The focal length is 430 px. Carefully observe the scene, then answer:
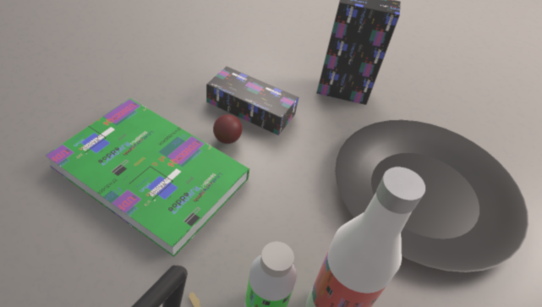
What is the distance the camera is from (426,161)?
65.4 cm

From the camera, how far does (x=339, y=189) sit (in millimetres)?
575

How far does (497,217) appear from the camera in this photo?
0.588 m

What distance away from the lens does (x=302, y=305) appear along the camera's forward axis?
48.1 cm

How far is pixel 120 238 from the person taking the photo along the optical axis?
50.9cm

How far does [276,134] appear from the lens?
65.8cm

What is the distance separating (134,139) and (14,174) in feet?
0.532

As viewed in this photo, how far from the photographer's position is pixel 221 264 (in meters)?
0.503

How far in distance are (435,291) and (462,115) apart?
348 millimetres

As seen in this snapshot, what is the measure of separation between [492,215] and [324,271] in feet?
1.023

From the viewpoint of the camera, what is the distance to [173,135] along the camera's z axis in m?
0.603

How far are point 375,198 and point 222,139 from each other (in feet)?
1.071

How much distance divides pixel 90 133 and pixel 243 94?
231 mm

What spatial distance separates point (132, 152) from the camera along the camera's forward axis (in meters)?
0.572

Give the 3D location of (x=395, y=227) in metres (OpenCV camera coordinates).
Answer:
(0.093, 0.056, 0.328)

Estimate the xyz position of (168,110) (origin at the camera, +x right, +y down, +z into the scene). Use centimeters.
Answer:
(-16.1, -6.8, 67.0)

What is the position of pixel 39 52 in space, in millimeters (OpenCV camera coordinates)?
(-403, -175, 730)

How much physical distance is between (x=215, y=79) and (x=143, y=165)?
19.2 cm
